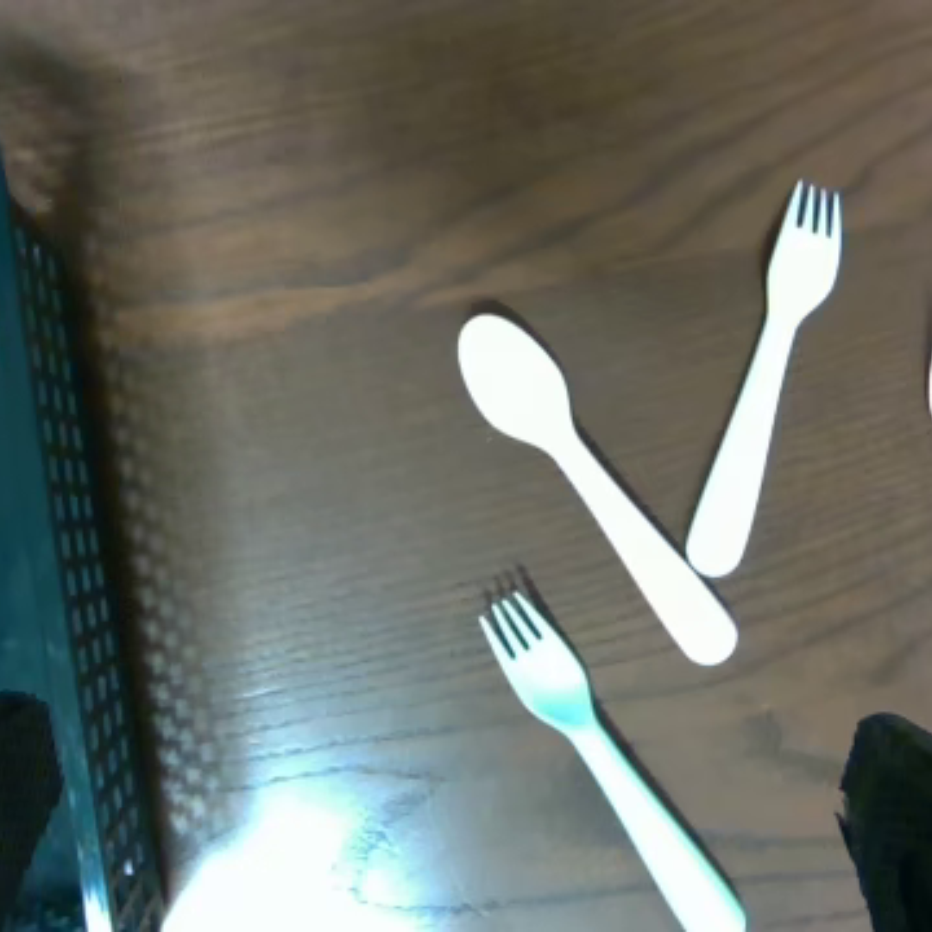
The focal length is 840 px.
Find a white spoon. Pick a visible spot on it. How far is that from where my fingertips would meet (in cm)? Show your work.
Where the fingertips would meet: at (440, 771), depth ≈ 9.5 cm
White spoon: at (511, 374), depth ≈ 31.7 cm
Ahead = object depth − fingertip depth = 31.7 − 9.5 = 22.2 cm
Right of the fingertips ≈ 2.6 cm
Down from the fingertips ≈ -6.8 cm
Total distance = √(ahead² + right² + down²) = √(22.2² + 2.6² + (-6.8)²) = 23.4 cm
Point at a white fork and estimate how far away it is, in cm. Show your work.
Location: (803, 262)
Edge pixels: (710, 576), (826, 192)
Apparent size = √((826 − 710)² + (576 − 192)²) = 401 px
True size ≈ 15.8 cm
Distance from the camera = focal length × true size ÷ apparent size = 840 × 15.8 ÷ 401 = 33.1 cm
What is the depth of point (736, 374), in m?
0.33
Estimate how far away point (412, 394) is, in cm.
32.3
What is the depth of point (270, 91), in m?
0.33
